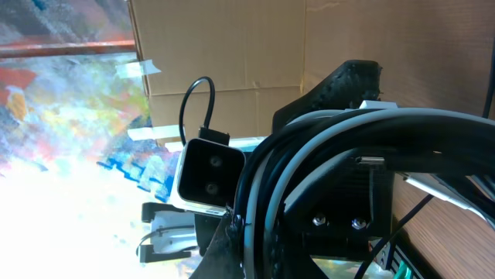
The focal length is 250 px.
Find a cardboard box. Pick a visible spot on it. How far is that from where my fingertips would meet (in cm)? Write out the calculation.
Where the fingertips would meet: pixel (244, 230), depth ~ 9.5 cm
Cardboard box: pixel (230, 41), depth ~ 89.1 cm
Forward = object depth - fingertip depth = 89.1 - 9.5 = 79.6 cm
Right of the fingertips ~ -5.1 cm
Down from the fingertips ~ -37.8 cm
Distance = sqrt(forward**2 + right**2 + down**2) = sqrt(79.6**2 + (-5.1)**2 + (-37.8)**2) = 88.3 cm
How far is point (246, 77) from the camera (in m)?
0.943
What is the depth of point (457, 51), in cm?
29.1
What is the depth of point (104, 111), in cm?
96.7
